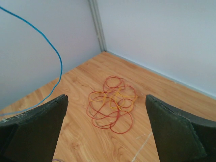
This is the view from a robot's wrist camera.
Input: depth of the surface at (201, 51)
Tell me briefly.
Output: The distance between the lens and the surface at (201, 51) is 40.9 centimeters.
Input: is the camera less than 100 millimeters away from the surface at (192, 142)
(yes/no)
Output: Yes
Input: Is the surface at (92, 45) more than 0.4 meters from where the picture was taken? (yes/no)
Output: Yes
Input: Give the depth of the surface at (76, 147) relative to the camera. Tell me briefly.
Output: The surface at (76, 147) has a depth from the camera of 39.9 centimeters.
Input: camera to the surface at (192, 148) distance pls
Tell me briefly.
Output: The estimated depth of the surface at (192, 148) from the camera is 6.8 centimeters.
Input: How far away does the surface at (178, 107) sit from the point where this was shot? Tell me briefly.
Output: Along the camera's viewing axis, the surface at (178, 107) is 44.0 centimeters out.
